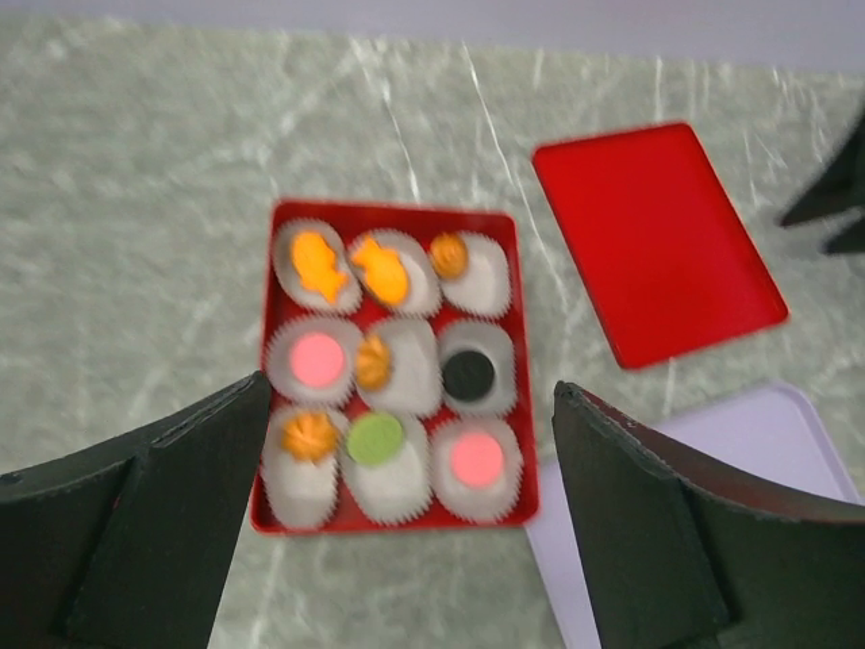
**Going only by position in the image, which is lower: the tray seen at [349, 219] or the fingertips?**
The fingertips

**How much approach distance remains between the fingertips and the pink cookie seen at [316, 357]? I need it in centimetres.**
17.3 centimetres

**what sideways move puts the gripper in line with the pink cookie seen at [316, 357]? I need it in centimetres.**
Left by 8.9 centimetres

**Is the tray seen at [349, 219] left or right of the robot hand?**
Left

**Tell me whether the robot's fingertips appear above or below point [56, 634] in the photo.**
Above

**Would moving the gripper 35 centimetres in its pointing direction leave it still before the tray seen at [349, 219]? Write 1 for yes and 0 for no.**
0

